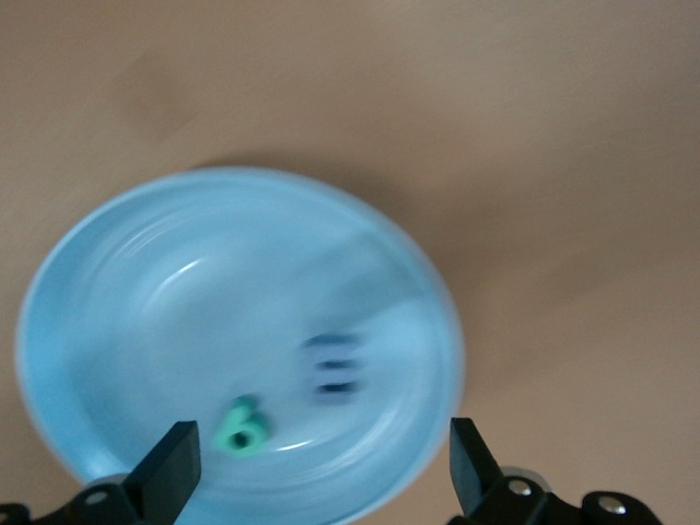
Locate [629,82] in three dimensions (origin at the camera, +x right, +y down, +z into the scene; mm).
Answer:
(120, -80, 182)

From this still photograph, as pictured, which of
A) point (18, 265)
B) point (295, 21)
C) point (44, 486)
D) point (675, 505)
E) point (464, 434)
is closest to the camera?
point (464, 434)

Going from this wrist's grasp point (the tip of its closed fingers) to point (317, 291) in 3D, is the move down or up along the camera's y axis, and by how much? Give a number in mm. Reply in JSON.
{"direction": "up", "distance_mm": 51}

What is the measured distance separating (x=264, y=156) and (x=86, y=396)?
14.4cm

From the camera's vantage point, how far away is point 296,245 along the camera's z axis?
19.3cm

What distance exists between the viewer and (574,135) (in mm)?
188

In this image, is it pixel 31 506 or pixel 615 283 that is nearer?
pixel 615 283

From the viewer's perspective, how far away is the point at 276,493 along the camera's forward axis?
23.6 centimetres

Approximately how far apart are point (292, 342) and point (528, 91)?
0.16 meters

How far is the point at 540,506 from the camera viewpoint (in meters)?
0.10

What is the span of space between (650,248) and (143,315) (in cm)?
24.9

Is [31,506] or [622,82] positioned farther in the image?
[31,506]

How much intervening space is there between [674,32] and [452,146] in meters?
0.10

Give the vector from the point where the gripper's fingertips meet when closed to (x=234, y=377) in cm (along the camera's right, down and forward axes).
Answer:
(-5.0, -0.6, 5.1)

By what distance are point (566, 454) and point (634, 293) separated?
0.10 metres

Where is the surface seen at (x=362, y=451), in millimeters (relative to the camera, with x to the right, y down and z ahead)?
(5, 101, 231)

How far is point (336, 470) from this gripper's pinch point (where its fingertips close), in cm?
8.6

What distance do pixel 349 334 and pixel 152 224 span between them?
10.3cm

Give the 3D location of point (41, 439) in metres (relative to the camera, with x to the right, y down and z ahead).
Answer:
(-0.169, 0.093, 0.228)

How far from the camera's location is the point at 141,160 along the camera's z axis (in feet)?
0.60

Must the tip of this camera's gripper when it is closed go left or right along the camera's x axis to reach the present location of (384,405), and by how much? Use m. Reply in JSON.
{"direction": "right", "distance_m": 0.027}

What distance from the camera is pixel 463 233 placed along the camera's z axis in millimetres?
201

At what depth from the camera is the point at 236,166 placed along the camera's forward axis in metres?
0.18

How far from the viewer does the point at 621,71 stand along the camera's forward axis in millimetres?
180

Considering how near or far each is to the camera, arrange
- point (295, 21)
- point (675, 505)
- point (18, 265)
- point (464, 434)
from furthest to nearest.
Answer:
point (675, 505) → point (18, 265) → point (295, 21) → point (464, 434)

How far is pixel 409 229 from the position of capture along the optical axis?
19.9cm

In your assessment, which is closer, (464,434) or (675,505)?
(464,434)
